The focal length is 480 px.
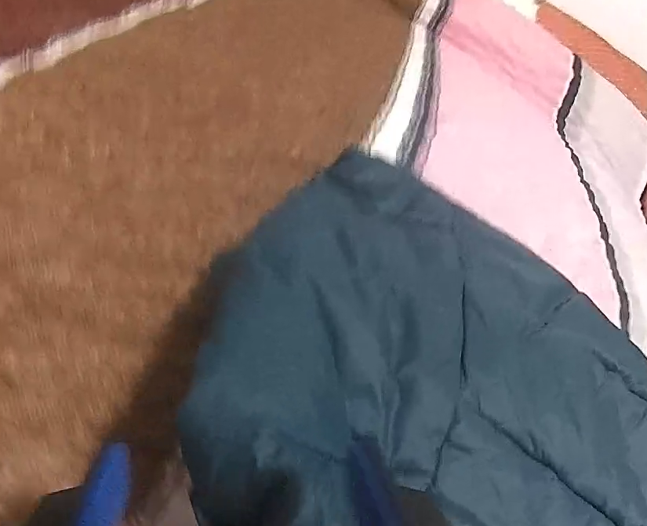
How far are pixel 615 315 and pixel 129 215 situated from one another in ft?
1.930

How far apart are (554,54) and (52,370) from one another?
1.330 m

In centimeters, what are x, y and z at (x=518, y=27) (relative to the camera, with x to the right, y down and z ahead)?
(52.8, -62.0, 109.4)

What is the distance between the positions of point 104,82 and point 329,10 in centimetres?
54.3

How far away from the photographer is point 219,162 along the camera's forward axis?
0.370 meters

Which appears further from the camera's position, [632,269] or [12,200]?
[632,269]

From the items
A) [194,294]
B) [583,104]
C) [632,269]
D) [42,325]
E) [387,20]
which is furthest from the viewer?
[583,104]

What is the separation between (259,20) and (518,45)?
79.0 centimetres

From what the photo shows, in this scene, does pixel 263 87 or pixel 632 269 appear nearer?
pixel 263 87

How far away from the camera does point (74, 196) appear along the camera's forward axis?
0.290 meters

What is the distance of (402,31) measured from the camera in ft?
3.009

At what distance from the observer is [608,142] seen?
1137 millimetres

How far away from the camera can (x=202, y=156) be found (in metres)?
0.366

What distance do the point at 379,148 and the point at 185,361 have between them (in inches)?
12.79

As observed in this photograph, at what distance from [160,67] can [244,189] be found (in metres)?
0.174

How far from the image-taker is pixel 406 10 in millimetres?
1018

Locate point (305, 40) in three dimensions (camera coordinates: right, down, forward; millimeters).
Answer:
(-14, -308, 625)

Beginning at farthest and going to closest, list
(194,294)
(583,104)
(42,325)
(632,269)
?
(583,104) → (632,269) → (194,294) → (42,325)

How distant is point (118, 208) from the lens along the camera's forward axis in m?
0.301

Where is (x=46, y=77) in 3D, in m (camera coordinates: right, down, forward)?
(-0.227, -0.169, 0.348)

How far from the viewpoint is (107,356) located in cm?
24.1

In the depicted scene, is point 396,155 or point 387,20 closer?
point 396,155

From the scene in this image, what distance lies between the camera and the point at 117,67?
397 mm
